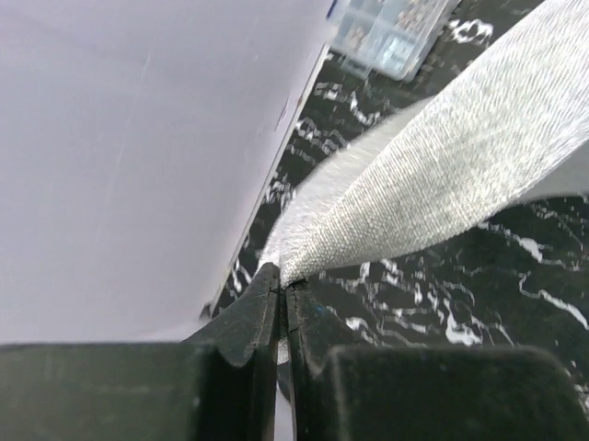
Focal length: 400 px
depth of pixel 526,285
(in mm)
about 420 millimetres

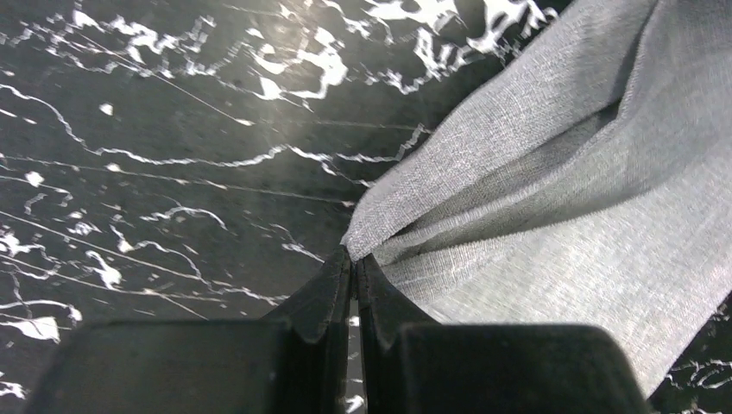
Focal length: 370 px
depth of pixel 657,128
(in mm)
about 190 millimetres

